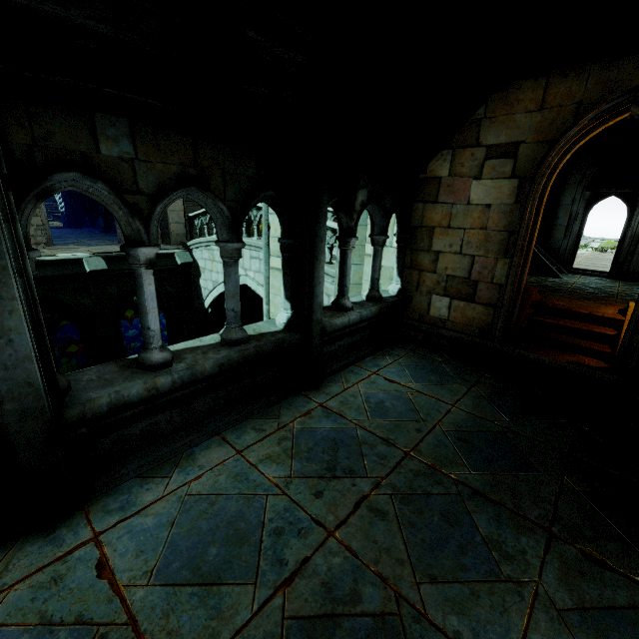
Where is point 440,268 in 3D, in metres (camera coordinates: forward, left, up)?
(6.50, -2.47, 1.05)

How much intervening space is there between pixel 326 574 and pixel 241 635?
0.68 meters

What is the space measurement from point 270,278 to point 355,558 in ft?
11.8

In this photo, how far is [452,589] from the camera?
2.36 m

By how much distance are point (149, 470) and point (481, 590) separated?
10.2 feet

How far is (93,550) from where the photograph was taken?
8.24 ft

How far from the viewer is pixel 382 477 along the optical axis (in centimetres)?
333

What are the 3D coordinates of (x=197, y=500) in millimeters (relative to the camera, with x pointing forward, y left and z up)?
(2977, 1139, -1688)

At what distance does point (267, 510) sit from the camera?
9.54ft

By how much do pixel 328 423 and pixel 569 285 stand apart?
846 cm

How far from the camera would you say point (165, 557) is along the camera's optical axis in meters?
2.48

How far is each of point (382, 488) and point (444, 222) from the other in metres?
5.07

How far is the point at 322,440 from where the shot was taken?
383 centimetres

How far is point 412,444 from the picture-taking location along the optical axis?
12.6 ft

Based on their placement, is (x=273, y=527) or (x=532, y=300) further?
(x=532, y=300)

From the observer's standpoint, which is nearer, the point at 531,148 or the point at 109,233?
the point at 531,148

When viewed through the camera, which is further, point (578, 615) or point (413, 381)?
point (413, 381)

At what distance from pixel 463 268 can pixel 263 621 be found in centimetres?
598

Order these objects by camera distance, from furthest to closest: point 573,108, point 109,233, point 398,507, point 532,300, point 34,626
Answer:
point 109,233
point 532,300
point 573,108
point 398,507
point 34,626

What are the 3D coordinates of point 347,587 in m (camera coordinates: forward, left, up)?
(2.34, -0.21, -1.96)

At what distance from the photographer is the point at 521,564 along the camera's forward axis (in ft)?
8.36

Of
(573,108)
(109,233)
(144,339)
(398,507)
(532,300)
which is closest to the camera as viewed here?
(398,507)

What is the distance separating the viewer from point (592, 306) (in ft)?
21.7
